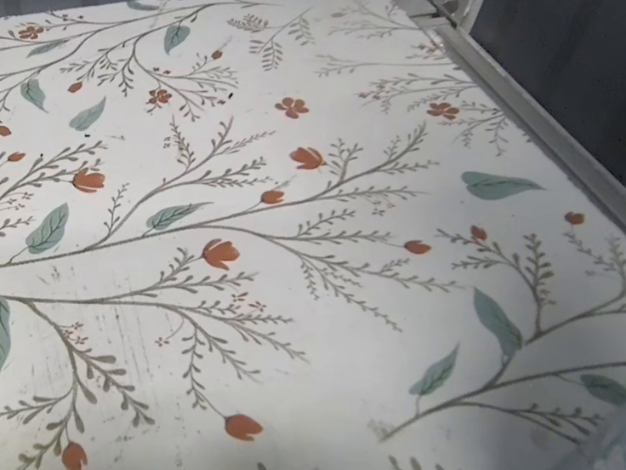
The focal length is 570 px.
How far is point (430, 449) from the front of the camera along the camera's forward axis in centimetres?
20.7

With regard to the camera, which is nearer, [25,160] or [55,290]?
[55,290]

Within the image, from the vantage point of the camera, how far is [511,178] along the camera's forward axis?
0.314 meters

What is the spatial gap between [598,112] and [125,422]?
34.5 centimetres

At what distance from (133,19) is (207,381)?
0.847 feet

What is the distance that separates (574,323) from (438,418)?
72 millimetres

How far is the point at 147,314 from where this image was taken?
0.701ft

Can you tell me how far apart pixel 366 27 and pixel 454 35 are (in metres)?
0.062

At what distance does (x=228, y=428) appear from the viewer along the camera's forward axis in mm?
191

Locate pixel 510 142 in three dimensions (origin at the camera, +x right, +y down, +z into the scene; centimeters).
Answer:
(8.7, -4.1, 33.5)

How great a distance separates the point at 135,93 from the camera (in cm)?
31.1

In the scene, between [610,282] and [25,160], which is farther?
[610,282]

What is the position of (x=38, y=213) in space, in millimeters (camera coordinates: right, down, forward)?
(-120, -10, 235)

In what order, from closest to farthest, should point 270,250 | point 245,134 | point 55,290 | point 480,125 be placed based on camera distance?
point 55,290, point 270,250, point 245,134, point 480,125

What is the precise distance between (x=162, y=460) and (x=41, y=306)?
75mm

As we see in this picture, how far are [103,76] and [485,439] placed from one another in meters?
0.249

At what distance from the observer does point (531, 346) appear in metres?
0.247

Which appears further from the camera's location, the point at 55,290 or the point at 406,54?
the point at 406,54

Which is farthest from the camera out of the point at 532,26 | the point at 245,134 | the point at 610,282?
the point at 532,26

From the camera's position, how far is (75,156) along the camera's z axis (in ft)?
0.873

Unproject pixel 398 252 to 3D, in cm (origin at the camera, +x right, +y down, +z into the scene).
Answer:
(3.1, 0.7, 26.6)

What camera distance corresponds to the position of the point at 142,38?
1.153ft

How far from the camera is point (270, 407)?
0.201 meters
